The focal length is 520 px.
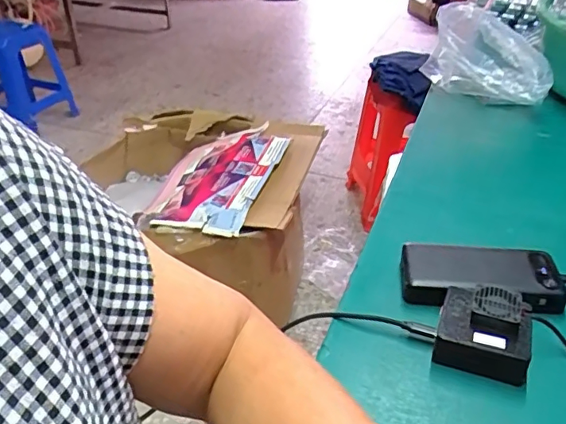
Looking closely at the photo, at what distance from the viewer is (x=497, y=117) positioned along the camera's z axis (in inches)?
36.10

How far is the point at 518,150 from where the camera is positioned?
766mm

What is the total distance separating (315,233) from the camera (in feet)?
5.93

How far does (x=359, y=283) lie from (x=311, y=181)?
1.56m

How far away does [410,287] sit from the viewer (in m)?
0.51

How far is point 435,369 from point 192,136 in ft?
4.41

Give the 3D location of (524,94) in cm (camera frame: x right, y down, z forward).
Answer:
(42.5, -20.7, 89.0)

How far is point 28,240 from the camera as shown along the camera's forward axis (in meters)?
0.22

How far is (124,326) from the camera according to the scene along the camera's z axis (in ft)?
0.87

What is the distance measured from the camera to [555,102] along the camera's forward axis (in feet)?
3.03

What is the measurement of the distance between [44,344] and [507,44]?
3.053 ft

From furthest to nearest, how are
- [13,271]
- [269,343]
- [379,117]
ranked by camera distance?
1. [379,117]
2. [269,343]
3. [13,271]

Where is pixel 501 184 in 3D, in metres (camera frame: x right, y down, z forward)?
(0.283, -0.036, 0.657)

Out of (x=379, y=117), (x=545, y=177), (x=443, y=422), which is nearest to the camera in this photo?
(x=443, y=422)

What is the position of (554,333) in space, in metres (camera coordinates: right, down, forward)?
(0.250, 0.112, 0.463)

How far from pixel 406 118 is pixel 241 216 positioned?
705 millimetres

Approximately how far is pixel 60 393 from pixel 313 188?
185.7 centimetres

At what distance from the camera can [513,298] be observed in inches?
17.65

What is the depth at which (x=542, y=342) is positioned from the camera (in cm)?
45.7

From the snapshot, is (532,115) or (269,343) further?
(532,115)

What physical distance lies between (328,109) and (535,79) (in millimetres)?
1802

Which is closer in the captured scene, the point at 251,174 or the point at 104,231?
the point at 104,231

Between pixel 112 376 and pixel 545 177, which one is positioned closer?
pixel 112 376
